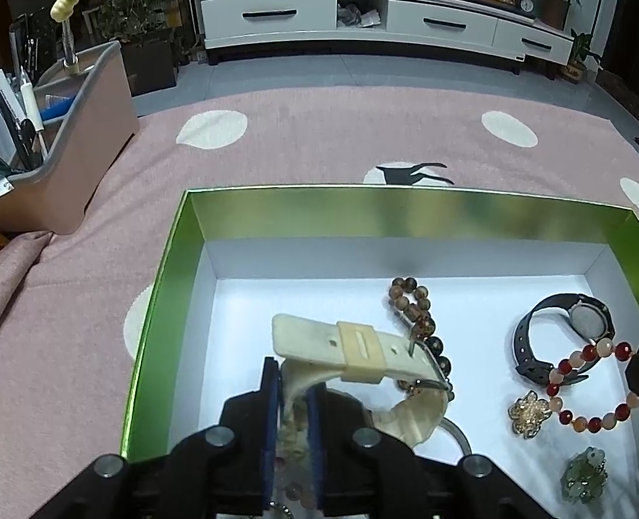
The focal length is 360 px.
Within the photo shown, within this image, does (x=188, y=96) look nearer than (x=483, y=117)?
No

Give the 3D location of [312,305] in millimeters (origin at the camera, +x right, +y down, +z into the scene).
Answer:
(-4, 26, 204)

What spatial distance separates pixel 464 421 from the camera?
0.16 metres

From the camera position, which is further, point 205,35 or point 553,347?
point 205,35

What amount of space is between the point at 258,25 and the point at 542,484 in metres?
1.72

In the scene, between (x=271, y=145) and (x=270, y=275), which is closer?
(x=270, y=275)

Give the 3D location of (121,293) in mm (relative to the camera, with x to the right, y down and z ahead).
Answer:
(-128, 21, 207)

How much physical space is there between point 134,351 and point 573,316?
0.27 meters

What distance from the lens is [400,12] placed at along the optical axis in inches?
53.46

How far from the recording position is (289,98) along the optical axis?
0.35 m

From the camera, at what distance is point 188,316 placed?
157mm

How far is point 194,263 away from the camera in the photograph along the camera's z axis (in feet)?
0.55

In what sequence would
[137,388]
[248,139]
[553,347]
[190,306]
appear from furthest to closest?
1. [248,139]
2. [553,347]
3. [190,306]
4. [137,388]

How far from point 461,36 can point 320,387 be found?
193.0 cm

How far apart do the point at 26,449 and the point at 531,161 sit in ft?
1.57

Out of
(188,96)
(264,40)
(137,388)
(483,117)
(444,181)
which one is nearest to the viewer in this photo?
(137,388)

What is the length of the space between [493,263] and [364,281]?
8.2 centimetres

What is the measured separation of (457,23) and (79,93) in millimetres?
1797

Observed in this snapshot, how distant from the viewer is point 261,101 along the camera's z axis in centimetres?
34.7

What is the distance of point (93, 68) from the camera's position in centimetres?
23.2

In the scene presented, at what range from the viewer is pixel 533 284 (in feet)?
0.71

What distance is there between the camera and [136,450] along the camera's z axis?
0.305ft

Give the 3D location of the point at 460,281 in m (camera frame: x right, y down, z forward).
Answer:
(0.090, 0.013, 0.215)
